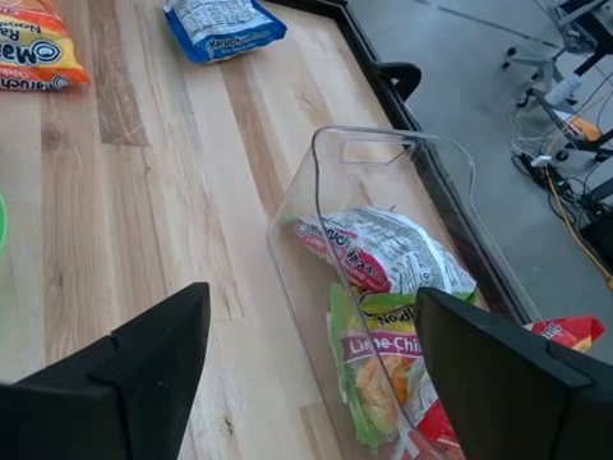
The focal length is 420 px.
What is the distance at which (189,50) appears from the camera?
1.377ft

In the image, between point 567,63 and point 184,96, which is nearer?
point 184,96

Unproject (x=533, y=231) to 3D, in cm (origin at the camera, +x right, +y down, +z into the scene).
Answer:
(123.6, 1.1, 236.1)

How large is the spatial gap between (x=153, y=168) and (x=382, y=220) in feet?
0.642

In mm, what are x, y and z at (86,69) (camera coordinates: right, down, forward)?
(-202, -147, 365)

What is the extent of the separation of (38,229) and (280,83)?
1.049 ft

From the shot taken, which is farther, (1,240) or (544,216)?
(544,216)

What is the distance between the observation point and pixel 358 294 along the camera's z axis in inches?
12.19

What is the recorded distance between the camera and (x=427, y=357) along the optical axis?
101 mm

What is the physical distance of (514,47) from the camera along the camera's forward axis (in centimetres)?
395.2

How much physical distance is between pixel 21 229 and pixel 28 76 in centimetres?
13.6

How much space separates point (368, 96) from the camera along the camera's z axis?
56.8 cm

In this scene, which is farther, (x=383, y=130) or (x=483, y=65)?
(x=483, y=65)

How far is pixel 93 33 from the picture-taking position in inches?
15.49

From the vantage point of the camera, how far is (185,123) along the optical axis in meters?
0.387

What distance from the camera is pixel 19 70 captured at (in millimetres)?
311

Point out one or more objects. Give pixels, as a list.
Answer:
- clear tub (378, 294)

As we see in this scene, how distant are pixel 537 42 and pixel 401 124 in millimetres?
4262
